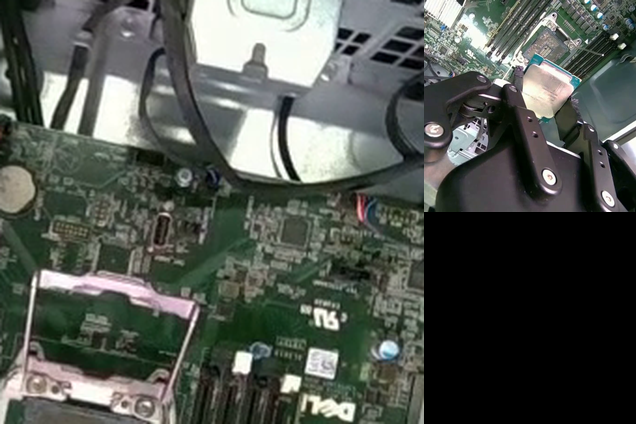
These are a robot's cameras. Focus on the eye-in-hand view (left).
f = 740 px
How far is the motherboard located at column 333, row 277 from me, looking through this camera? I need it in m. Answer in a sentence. The distance between the lens and the motherboard located at column 333, row 277 is 0.332 m.
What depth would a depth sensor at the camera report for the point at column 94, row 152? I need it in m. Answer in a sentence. The point at column 94, row 152 has a depth from the camera of 0.322 m.
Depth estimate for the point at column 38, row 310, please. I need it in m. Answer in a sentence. The depth at the point at column 38, row 310 is 0.306 m.
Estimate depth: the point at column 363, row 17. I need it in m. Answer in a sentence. Judging by eye, the point at column 363, row 17 is 0.321 m from the camera.
